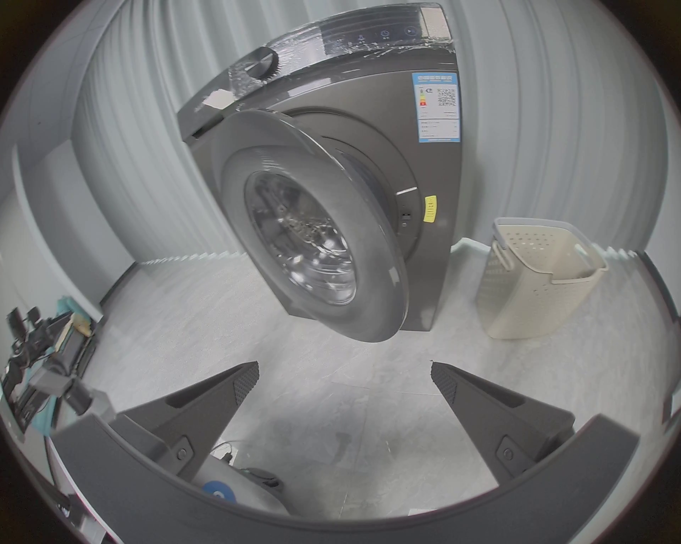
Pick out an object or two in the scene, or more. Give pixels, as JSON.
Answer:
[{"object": "door", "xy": [312, 227]}]

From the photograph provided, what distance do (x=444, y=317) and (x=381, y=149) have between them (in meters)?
0.630

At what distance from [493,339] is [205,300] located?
155.1 cm

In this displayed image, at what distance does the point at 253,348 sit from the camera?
0.729 metres

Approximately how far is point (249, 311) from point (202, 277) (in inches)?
30.98

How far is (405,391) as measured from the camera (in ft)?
1.624

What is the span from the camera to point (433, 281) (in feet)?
1.431

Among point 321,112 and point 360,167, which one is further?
point 360,167

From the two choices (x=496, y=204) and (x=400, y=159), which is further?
(x=496, y=204)

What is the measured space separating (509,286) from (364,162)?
1.624 ft

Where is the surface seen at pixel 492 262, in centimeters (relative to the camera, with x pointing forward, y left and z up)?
(48.5, -48.4, 2.7)

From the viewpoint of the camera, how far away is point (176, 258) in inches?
68.34

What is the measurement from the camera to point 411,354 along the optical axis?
1.900ft

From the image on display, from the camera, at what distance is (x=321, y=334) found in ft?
2.363

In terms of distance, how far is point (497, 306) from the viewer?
463mm

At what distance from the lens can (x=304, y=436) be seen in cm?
44.8

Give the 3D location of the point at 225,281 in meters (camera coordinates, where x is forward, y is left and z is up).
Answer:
(1.171, 0.809, -0.068)
